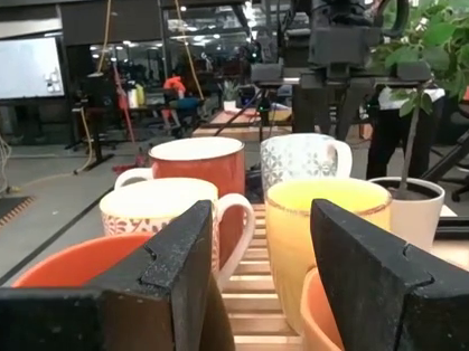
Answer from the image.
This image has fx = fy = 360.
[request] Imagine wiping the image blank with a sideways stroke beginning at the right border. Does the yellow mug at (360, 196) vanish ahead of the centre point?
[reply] yes
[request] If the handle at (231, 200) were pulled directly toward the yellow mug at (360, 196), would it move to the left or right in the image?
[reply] right
